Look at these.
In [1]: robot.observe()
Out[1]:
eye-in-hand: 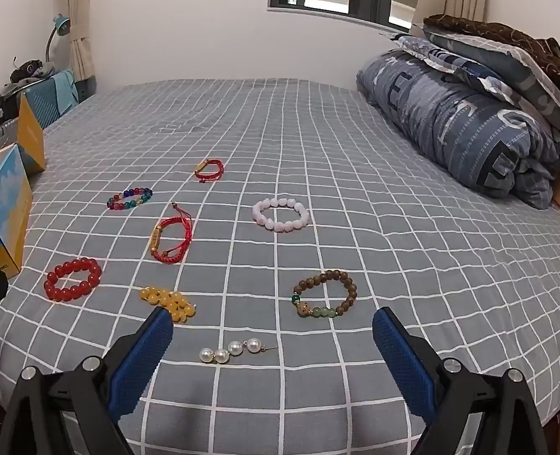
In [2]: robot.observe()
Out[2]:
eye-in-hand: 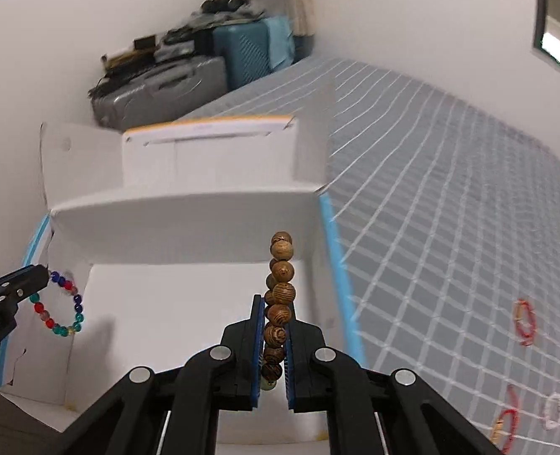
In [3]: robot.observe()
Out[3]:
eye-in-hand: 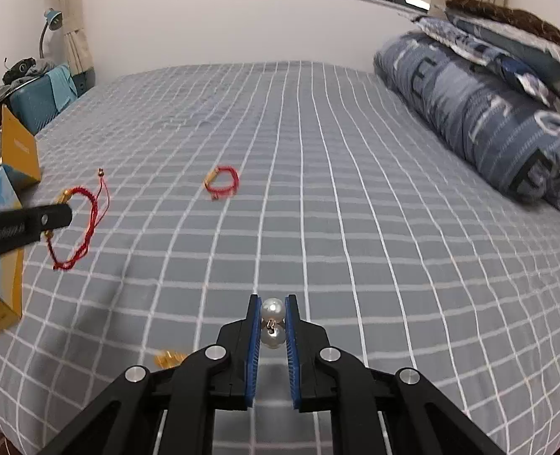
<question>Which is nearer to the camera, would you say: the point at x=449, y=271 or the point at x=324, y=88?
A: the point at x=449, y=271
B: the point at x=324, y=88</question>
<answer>A: the point at x=449, y=271</answer>
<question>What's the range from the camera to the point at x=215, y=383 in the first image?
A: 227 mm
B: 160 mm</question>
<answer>B: 160 mm</answer>
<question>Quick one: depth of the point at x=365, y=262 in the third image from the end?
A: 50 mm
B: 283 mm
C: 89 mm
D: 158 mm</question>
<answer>B: 283 mm</answer>
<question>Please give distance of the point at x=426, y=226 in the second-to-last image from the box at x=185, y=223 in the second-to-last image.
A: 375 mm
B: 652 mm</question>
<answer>A: 375 mm</answer>
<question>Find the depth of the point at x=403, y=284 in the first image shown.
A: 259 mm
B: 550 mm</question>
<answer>A: 259 mm</answer>
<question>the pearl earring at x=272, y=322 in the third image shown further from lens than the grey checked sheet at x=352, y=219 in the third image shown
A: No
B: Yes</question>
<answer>A: No</answer>
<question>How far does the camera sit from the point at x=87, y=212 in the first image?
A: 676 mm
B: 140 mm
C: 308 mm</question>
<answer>C: 308 mm</answer>
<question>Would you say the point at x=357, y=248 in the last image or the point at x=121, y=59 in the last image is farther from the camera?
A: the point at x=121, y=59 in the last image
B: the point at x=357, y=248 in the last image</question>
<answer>A: the point at x=121, y=59 in the last image</answer>
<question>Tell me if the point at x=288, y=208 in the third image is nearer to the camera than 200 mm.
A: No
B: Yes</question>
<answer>A: No</answer>
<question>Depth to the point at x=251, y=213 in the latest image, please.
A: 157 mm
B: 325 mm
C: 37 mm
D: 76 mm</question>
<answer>B: 325 mm</answer>
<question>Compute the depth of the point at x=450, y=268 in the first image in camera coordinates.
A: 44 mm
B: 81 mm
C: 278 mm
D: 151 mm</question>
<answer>C: 278 mm</answer>
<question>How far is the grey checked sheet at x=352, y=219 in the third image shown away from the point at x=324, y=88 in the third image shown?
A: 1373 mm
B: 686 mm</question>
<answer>B: 686 mm</answer>
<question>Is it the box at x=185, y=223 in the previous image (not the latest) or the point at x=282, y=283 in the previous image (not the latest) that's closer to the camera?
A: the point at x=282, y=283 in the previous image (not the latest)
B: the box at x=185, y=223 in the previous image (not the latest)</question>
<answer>A: the point at x=282, y=283 in the previous image (not the latest)</answer>
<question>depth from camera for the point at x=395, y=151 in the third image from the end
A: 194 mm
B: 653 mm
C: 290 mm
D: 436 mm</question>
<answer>B: 653 mm</answer>
